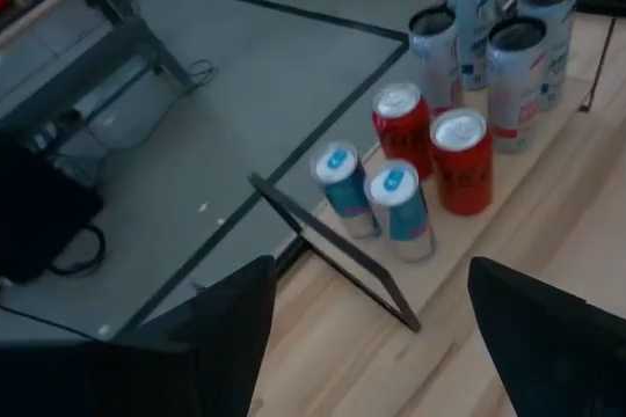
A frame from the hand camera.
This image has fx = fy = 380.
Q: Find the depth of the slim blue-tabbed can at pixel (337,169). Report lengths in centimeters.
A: Roughly 38.7cm.
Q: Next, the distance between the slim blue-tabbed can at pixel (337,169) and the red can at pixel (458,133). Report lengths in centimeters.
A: My estimate is 12.7cm.
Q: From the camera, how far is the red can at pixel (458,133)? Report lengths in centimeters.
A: Looks like 37.6cm.
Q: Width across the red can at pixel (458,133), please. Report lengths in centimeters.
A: About 5.7cm, judging by the image.
